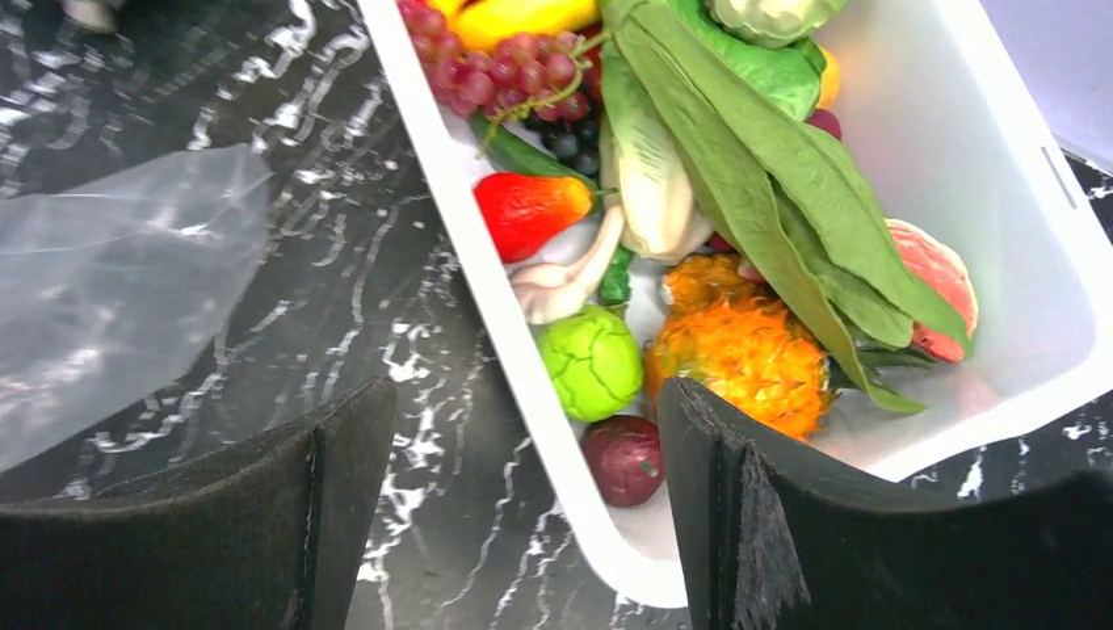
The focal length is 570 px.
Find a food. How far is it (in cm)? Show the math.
Location: (620, 442)
Edges: (610, 417), (644, 501)
Apparent span = sqrt((644 - 610)**2 + (501 - 417)**2) = 91 px
Physical span ~ 5.2 cm
Distance from the camera = focal length * physical span / apparent span = 570 * 5.2 / 91 = 32.6 cm
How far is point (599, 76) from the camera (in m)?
0.370
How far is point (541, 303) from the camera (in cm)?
35.3
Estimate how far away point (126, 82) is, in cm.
38.8
